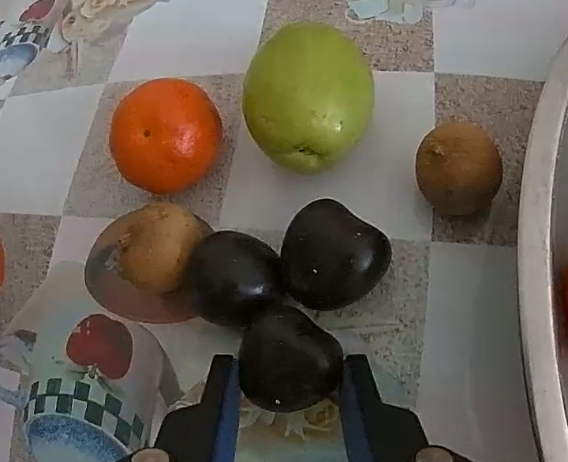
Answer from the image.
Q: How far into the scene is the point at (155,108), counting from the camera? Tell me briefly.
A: It's about 14.1cm away.
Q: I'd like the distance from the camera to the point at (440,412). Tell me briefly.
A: I'd estimate 12.0cm.
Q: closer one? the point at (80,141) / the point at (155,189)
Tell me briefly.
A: the point at (155,189)
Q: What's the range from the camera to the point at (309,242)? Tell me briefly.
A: Approximately 12.4cm.
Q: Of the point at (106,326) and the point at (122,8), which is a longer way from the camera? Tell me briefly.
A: The point at (122,8) is the farther one.
